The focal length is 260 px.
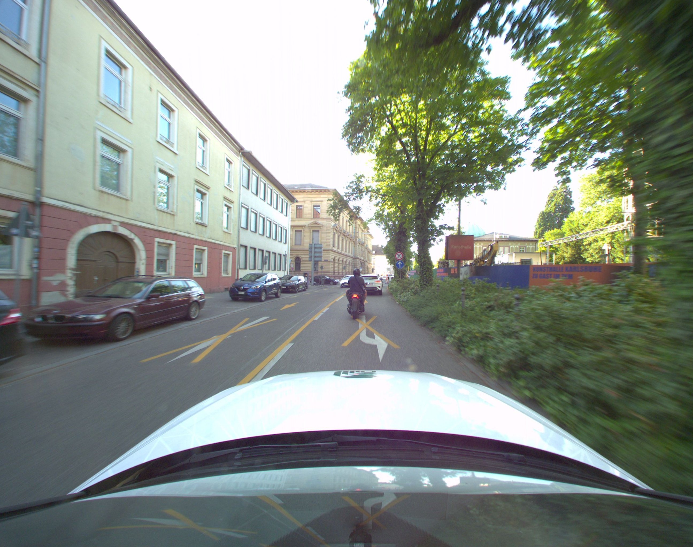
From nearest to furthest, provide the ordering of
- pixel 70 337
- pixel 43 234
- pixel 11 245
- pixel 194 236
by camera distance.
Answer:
1. pixel 70 337
2. pixel 43 234
3. pixel 11 245
4. pixel 194 236

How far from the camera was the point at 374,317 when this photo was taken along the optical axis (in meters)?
9.04

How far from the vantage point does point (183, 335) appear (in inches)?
260

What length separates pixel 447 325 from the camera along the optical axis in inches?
242

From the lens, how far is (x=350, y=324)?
307 inches

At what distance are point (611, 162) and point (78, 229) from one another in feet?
44.4

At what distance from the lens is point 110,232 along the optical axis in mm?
10156

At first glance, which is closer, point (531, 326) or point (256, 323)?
point (531, 326)

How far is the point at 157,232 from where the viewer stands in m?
12.5

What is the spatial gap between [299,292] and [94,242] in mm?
13983

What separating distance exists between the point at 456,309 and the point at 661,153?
5.11 metres

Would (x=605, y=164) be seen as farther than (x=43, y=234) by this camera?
No

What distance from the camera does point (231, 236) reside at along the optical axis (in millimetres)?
20150

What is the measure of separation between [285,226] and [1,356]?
30329 mm

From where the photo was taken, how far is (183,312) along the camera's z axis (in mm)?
8116

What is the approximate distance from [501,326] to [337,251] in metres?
45.6

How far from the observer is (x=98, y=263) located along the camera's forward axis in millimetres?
9951

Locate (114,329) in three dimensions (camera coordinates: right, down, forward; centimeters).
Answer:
(-523, 124, 571)

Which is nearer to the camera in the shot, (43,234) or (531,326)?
(531,326)

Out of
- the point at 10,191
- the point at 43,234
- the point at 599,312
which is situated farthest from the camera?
the point at 10,191

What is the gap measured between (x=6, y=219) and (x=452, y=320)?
486 inches

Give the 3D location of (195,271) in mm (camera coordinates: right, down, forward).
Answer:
(-9797, -21, 16323)

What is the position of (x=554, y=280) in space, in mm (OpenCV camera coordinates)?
(2867, 125, 3653)
